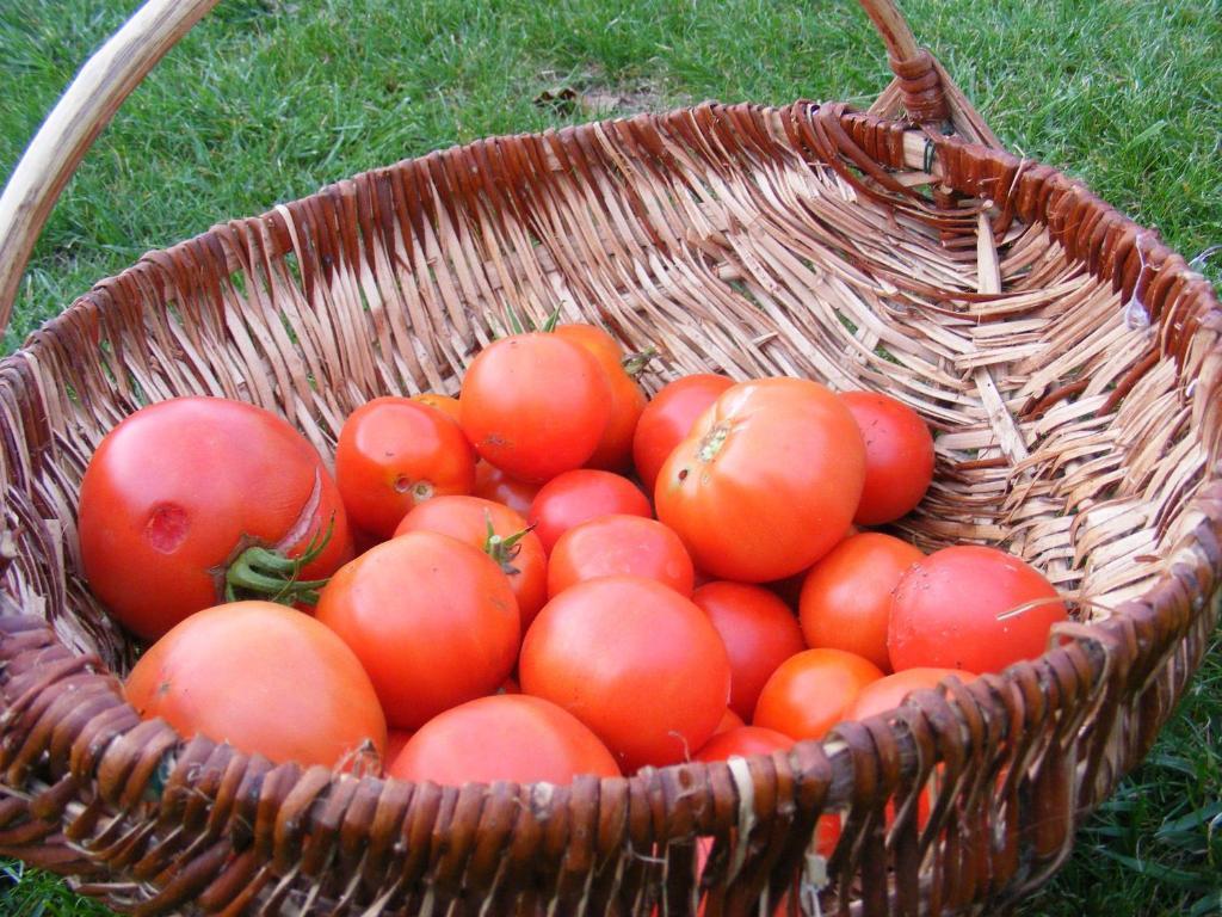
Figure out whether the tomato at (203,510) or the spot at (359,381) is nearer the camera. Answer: the tomato at (203,510)
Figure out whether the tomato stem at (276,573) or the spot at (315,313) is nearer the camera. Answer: the tomato stem at (276,573)
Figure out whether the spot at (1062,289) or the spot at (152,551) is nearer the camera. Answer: the spot at (152,551)
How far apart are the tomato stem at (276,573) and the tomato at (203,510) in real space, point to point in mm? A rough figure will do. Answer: approx. 39mm
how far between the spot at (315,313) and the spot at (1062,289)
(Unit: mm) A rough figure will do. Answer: approx. 310mm
